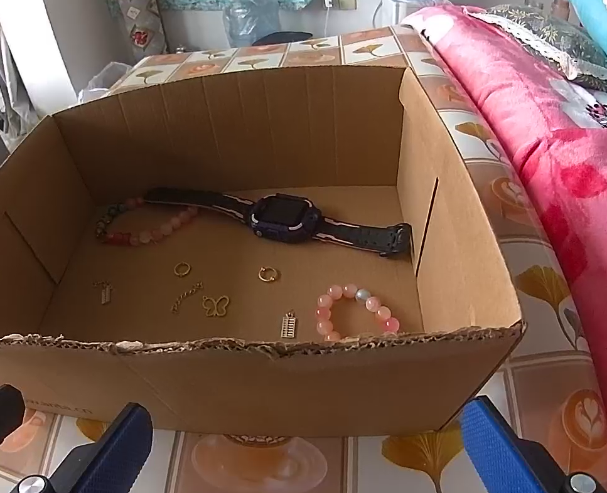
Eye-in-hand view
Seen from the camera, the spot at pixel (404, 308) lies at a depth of 24 cm.
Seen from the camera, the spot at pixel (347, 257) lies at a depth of 28 cm.
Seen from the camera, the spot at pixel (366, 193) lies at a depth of 33 cm.
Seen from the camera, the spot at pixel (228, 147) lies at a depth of 31 cm.
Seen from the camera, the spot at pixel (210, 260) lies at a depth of 29 cm.
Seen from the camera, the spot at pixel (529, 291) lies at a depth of 23 cm.
